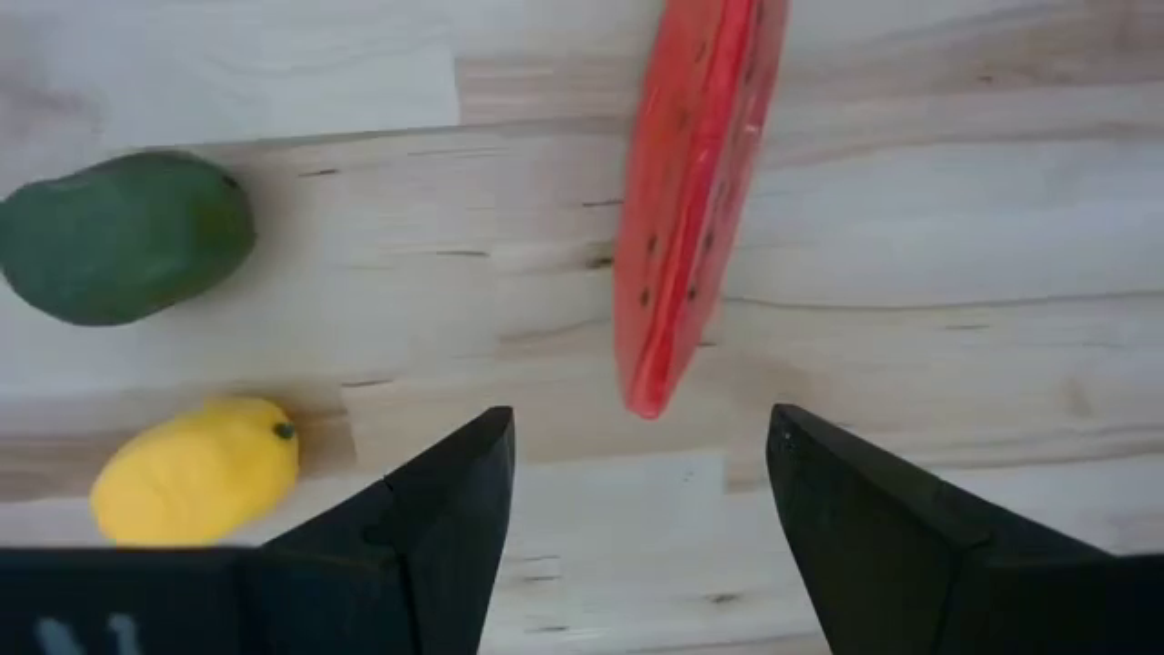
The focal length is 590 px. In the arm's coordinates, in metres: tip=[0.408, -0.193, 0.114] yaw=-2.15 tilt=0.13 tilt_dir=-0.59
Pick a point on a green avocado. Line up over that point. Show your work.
Green avocado: at (128, 235)
Spot straight below the gripper: (628, 352)
Error right in the image ≈ -0.142 m
Error up in the image ≈ 0.031 m
Image right, in the arm's axes = (cos(yaw), sin(yaw)) = (cos(-2.15), sin(-2.15)) = (-0.547, -0.837)
Image up, in the arm's axes = (-sin(yaw), cos(yaw)) = (0.837, -0.547)
Move = error right × image right + error up × image up = -0.142 × (-0.547, -0.837) + 0.031 × (0.837, -0.547) = (0.104, 0.102) m
Goal = tip + move = (0.408, -0.193) + (0.104, 0.102) = (0.512, -0.091) m
Length of the move = √(0.104² + 0.102²) = 0.146 m
Already lined up (within 0.02 m)? 0.146 ≥ 0.02, so no
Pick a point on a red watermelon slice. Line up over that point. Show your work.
Red watermelon slice: at (710, 88)
Spot straight below the gripper: (628, 352)
Error right in the image ≈ 0.019 m
Error up in the image ≈ 0.068 m
Image right, in the arm's axes = (cos(yaw), sin(yaw)) = (cos(-2.15), sin(-2.15)) = (-0.547, -0.837)
Image up, in the arm's axes = (-sin(yaw), cos(yaw)) = (0.837, -0.547)
Move = error right × image right + error up × image up = 0.019 × (-0.547, -0.837) + 0.068 × (0.837, -0.547) = (0.047, -0.053) m
Goal = tip + move = (0.408, -0.193) + (0.047, -0.053) = (0.455, -0.246) m
Length of the move = √(0.047² + (-0.053)²) = 0.071 m
Already lined up (within 0.02 m)? 0.071 ≥ 0.02, so no
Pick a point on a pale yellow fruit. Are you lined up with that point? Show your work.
Pale yellow fruit: at (200, 473)
Spot straight below the gripper: (628, 352)
Error right in the image ≈ -0.137 m
Error up in the image ≈ -0.047 m
Image right, in the arm's axes = (cos(yaw), sin(yaw)) = (cos(-2.15), sin(-2.15)) = (-0.547, -0.837)
Image up, in the arm's axes = (-sin(yaw), cos(yaw)) = (0.837, -0.547)
Move = error right × image right + error up × image up = -0.137 × (-0.547, -0.837) + (-0.047) × (0.837, -0.547) = (0.036, 0.140) m
Goal = tip + move = (0.408, -0.193) + (0.036, 0.140) = (0.444, -0.053) m
Length of the move = √(0.036² + 0.140²) = 0.145 m
Lined up (within 0.02 m)? 0.145 ≥ 0.02, so no
